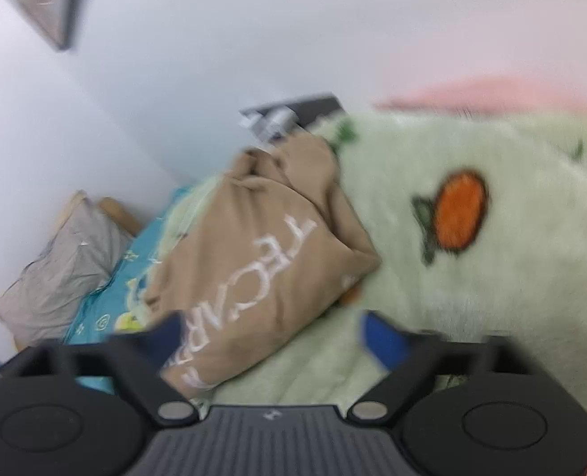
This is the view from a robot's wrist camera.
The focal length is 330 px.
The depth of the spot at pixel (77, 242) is 108 cm.
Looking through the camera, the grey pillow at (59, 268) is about 104 cm away.
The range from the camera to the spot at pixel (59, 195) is 115 cm.
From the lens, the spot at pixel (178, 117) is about 86 cm away.
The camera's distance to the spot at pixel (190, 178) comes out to 126 cm.
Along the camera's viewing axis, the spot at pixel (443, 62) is 31 cm out.
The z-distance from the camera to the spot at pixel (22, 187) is 104 cm.
